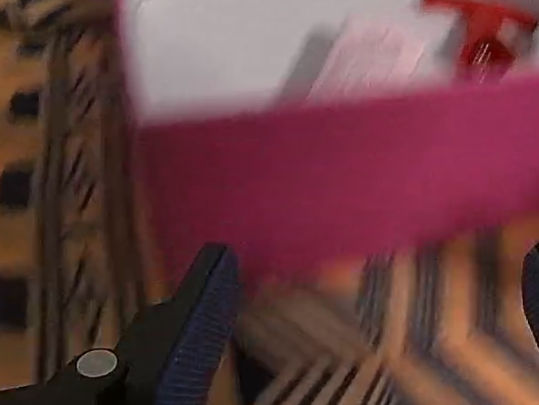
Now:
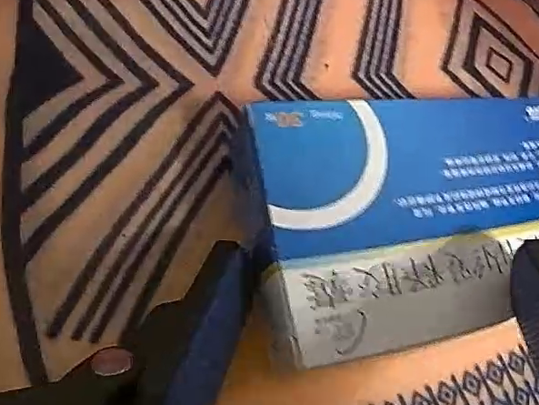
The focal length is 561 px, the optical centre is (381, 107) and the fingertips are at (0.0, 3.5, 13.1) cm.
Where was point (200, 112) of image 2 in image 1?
[371, 383]
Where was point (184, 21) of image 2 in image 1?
[345, 320]
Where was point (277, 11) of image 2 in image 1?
[410, 299]
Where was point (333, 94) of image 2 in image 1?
[459, 348]
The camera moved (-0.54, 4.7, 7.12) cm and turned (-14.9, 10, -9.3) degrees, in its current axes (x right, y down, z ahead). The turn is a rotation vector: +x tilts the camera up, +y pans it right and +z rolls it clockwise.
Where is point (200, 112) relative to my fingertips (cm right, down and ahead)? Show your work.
Match in image 1: (371, 383)
Lens distortion: too large to triangulate
Depth ≈ 14.4 cm
Right of the camera ≈ -4.8 cm
Down from the camera ≈ 0.1 cm
Offset = (right, down, depth) − fingertips = (-4.8, 0.1, 14.4) − (0.0, 3.5, 13.1) = (-4.8, -3.4, 1.3) cm
Between the fingers? no
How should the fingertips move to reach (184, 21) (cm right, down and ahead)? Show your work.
Match in image 1: (345, 320)
Lens distortion: too large to triangulate
Depth ≈ 15.7 cm
Right of the camera ≈ -5.8 cm
Down from the camera ≈ -2.6 cm
Offset = (right, down, depth) − fingertips = (-5.8, -2.6, 15.7) − (0.0, 3.5, 13.1) = (-5.8, -6.1, 2.6) cm
Between the fingers? no
